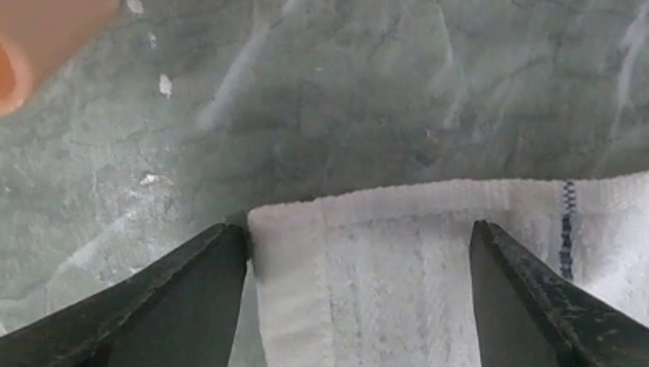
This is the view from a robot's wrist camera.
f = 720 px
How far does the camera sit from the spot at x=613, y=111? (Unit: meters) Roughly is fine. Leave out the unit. 0.14
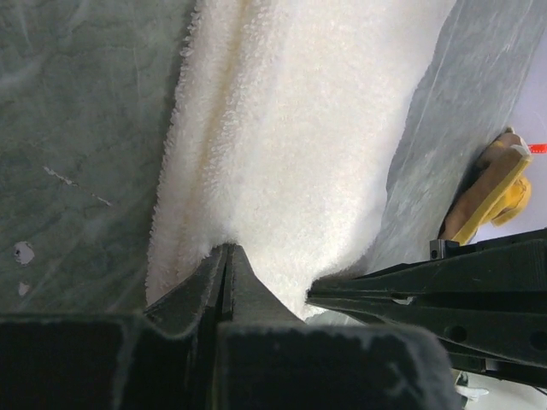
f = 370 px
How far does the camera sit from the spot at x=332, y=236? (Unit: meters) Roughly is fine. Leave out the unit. 0.21
